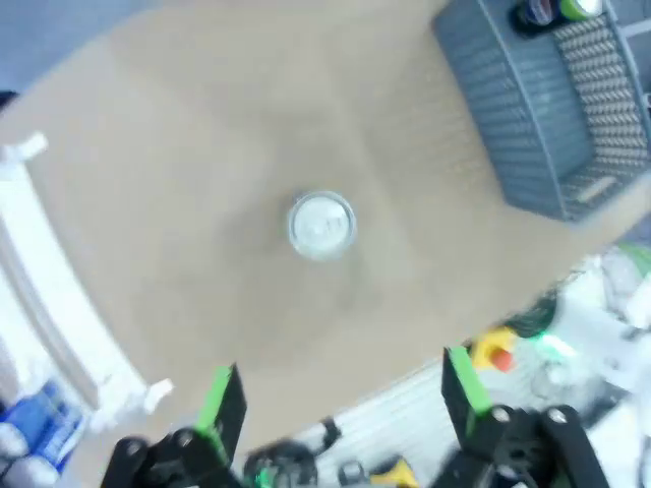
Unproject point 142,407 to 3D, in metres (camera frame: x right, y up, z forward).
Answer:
(-0.254, -0.193, 0.421)

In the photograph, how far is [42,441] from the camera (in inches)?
12.38

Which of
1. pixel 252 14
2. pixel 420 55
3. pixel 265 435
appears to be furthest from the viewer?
pixel 265 435

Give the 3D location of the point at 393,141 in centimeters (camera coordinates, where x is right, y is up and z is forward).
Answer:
(7.2, 14.5, 41.9)

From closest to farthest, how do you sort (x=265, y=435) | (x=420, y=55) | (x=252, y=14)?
(x=252, y=14), (x=420, y=55), (x=265, y=435)

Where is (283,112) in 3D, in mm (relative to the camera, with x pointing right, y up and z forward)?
(-56, 170, 389)

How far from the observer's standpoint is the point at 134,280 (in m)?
0.402

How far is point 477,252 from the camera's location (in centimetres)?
47.7

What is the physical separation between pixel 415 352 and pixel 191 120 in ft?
1.361

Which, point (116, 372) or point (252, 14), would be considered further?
point (116, 372)

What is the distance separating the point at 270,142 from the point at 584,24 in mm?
469

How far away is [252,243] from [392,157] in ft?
0.637

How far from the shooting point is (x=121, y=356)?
412 mm

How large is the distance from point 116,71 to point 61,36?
0.114m

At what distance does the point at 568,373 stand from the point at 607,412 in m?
0.315

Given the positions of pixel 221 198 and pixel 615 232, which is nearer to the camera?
pixel 221 198

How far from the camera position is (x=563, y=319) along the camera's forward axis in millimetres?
665

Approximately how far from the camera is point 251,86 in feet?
1.229

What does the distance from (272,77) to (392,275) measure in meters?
0.280

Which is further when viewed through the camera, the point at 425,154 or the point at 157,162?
the point at 425,154

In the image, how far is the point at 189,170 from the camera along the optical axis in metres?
0.386

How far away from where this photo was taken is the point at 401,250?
455 millimetres

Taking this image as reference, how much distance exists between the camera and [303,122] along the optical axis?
15.58 inches
